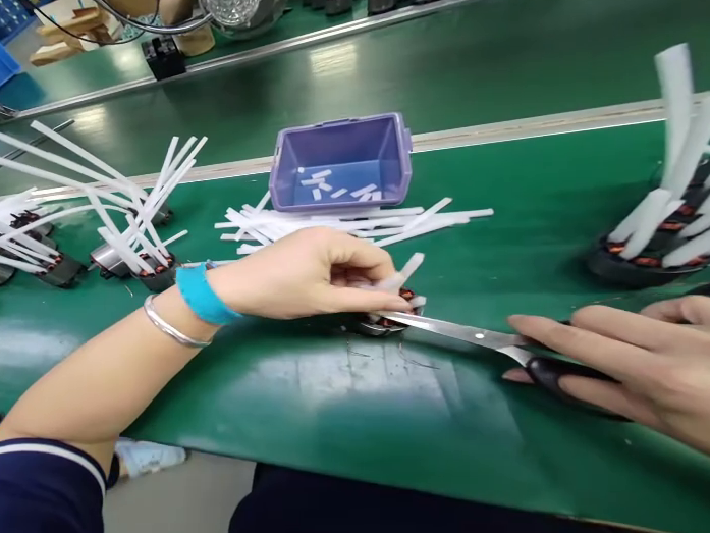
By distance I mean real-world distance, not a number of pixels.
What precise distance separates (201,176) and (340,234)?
30.2 centimetres

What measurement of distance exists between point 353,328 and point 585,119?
0.364 metres

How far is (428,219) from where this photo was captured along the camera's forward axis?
0.349m

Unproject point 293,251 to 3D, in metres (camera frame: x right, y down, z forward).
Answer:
(-0.034, -0.011, 0.187)

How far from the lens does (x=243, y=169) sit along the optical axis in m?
0.424

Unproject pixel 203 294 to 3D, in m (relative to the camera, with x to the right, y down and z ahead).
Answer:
(-0.084, 0.022, 0.172)

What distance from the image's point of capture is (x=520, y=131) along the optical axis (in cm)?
42.6

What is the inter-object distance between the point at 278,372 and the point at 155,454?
0.863m

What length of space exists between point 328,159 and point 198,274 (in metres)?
0.285

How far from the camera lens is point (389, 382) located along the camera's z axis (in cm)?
26.6

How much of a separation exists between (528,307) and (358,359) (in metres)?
0.134

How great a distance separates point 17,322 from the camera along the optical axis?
267mm

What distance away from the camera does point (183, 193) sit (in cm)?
38.4

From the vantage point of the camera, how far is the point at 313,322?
293 millimetres

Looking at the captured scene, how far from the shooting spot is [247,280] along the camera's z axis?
0.179m

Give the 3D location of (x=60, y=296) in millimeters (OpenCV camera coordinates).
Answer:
(-343, 49, 291)

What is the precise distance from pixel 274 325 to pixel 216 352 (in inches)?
2.51

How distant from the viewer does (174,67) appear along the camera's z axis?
0.581 m
